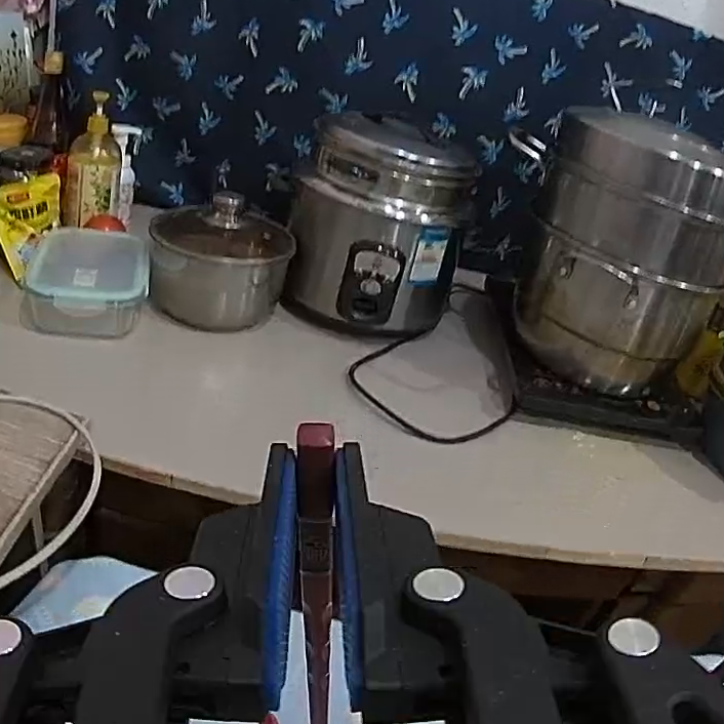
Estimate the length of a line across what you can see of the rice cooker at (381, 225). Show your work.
Physical size ~ 22.4 cm
Edge pixels: (293, 201), (460, 248)
Size in the image = sqrt((460 - 293)**2 + (248 - 201)**2) = 173 px
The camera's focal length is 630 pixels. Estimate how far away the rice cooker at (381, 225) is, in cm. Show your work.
Depth = focal length * physical size / size in the image = 630 * 22.4 / 173 = 81.6 cm
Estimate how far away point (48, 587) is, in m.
0.44
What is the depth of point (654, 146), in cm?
60.4
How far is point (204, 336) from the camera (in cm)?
76.6
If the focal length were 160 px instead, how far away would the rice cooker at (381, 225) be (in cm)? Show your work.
Depth = focal length * physical size / size in the image = 160 * 22.4 / 173 = 20.7 cm
